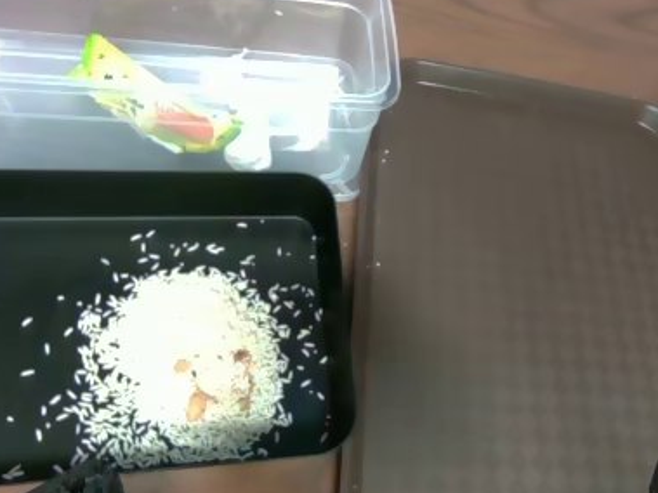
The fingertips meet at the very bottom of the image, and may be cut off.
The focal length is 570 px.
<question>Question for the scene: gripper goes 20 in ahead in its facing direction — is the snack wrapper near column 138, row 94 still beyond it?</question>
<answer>Nope</answer>
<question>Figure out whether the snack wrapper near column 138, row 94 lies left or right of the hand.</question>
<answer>left</answer>
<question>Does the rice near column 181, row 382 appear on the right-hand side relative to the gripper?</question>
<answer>Nope</answer>
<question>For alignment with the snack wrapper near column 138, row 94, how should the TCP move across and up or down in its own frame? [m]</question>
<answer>left 0.140 / up 0.030</answer>
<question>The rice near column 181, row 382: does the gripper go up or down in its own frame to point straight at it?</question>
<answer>down</answer>
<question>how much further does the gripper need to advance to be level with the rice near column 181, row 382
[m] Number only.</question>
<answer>0.209</answer>
